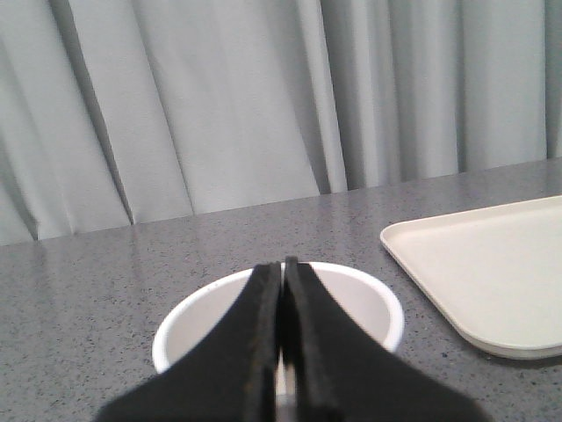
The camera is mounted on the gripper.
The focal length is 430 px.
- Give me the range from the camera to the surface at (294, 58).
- Approx. 609 mm
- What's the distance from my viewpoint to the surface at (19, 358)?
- Approx. 329 mm
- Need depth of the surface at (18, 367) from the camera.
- Approx. 319 mm
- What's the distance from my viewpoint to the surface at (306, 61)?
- Approx. 605 mm
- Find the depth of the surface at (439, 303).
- Approx. 294 mm
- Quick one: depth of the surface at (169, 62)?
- Approx. 595 mm
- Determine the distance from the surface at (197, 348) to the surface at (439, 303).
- Approx. 257 mm
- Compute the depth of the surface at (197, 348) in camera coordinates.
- Approx. 72 mm
